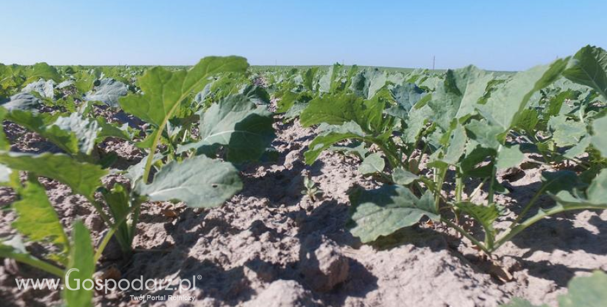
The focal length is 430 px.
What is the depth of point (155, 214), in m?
0.52
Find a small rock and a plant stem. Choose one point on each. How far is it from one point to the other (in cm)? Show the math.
Small rock: at (323, 264), depth ≈ 37.7 cm
Plant stem: at (114, 230), depth ≈ 37.6 cm
Gap in the image plane ≈ 18.4 cm
Depth gap = 37.7 − 37.6 = 0.1 cm
Straight-line distance = √(gap in the image plane² + depth gap²) = √(18.4² + 0.1²) = 18.4 cm
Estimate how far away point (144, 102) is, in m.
0.44
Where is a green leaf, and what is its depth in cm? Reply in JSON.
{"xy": [175, 88], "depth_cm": 43.2}
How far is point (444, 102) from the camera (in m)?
0.55
